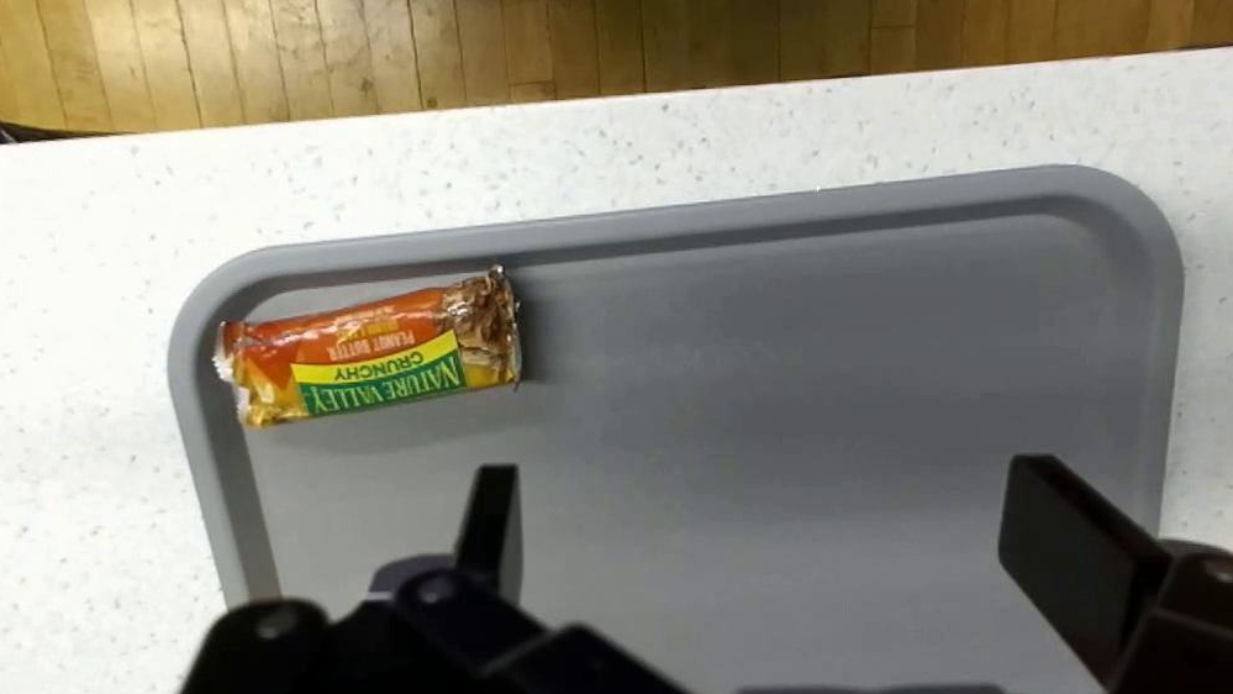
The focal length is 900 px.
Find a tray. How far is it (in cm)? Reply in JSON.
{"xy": [807, 351], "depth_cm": 38.4}
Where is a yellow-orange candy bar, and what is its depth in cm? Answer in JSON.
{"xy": [422, 345], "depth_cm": 35.8}
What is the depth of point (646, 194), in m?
0.366
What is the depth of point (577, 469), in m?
0.401
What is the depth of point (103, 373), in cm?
38.9
